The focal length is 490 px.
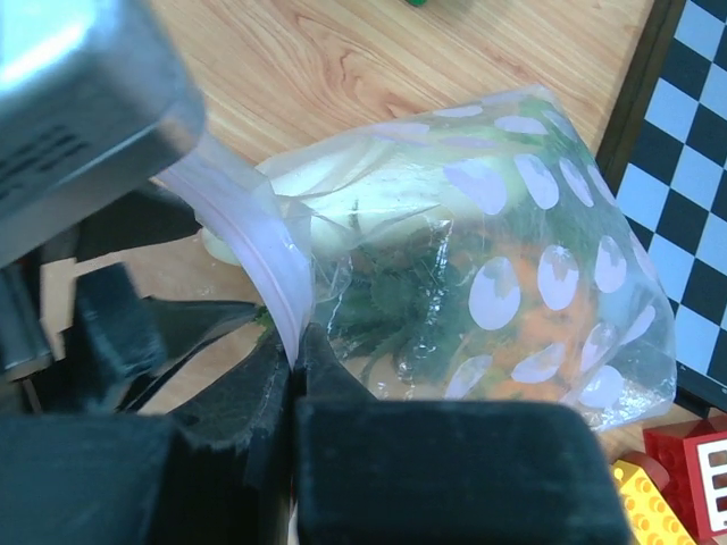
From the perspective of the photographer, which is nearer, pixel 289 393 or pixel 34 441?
pixel 34 441

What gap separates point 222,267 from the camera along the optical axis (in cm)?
29.1

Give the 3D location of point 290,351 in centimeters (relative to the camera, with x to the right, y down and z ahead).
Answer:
(-1.7, 1.8, 11.3)

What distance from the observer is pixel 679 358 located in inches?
13.31

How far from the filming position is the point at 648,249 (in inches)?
13.41

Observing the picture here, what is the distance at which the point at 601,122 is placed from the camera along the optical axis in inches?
15.31

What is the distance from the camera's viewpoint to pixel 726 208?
36.4cm

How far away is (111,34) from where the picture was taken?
5.0cm

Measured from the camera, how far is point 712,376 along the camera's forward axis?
0.345 meters

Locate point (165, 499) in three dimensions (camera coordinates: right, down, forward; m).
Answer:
(-0.015, 0.017, 0.036)

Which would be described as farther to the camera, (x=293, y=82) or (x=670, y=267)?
(x=670, y=267)

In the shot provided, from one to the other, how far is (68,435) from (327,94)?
31.9 cm

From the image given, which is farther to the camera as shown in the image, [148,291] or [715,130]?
[715,130]

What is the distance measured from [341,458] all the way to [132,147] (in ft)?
0.199

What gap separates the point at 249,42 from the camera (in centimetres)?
31.0

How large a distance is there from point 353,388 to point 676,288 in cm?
32.6

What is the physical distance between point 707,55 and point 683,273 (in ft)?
0.541

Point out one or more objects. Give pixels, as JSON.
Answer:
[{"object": "pineapple", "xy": [540, 301]}]
